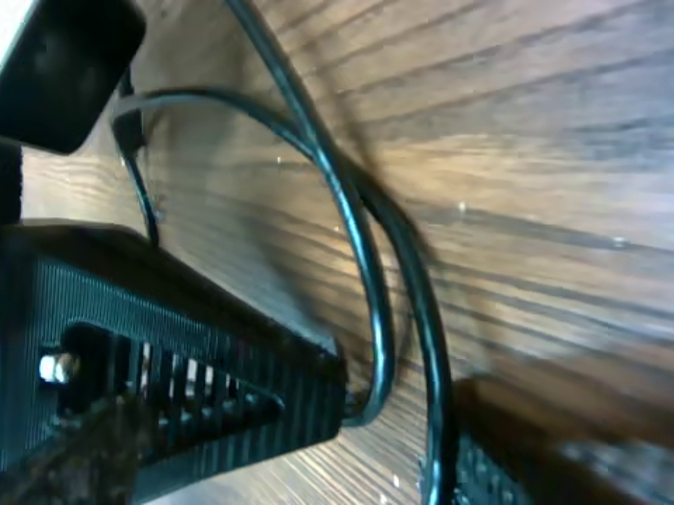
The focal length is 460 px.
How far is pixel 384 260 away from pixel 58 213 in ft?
1.274

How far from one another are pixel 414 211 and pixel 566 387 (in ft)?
0.130

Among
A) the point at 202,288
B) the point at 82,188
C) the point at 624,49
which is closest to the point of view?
the point at 624,49

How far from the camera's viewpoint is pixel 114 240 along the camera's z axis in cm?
11.0

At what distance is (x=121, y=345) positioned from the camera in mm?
92

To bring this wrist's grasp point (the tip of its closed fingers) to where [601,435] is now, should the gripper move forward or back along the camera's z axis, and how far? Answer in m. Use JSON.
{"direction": "back", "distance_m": 0.018}

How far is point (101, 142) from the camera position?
236 millimetres

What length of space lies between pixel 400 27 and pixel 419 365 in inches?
2.68

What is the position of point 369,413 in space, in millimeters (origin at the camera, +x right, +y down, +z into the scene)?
(8, 38, 111)

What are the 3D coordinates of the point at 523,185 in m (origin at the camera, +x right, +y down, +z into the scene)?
(0.029, -0.010, 0.075)

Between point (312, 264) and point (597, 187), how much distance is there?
7.0 centimetres

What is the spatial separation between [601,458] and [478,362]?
0.023 m

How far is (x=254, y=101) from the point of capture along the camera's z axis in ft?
0.394

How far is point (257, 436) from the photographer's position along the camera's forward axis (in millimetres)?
102

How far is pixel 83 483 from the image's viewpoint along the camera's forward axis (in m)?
0.065

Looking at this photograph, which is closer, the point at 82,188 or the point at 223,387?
the point at 223,387

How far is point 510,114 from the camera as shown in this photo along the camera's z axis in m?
0.073

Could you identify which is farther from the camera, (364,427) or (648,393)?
(364,427)

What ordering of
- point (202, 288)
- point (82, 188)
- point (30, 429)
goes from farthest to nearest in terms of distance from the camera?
1. point (82, 188)
2. point (202, 288)
3. point (30, 429)

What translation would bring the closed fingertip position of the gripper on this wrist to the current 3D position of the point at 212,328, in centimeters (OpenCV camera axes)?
(-1.7, -1.8, 0.2)

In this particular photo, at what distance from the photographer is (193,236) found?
17.4 cm

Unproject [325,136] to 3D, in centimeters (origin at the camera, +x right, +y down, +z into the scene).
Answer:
(-0.3, -2.4, 9.4)

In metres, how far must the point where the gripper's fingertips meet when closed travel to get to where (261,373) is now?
0.012

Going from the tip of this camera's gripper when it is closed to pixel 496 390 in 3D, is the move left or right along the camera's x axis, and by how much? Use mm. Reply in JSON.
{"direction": "right", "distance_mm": 40}

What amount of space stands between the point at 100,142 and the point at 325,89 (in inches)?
7.44

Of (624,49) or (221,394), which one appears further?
(221,394)

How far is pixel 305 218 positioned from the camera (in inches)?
4.66
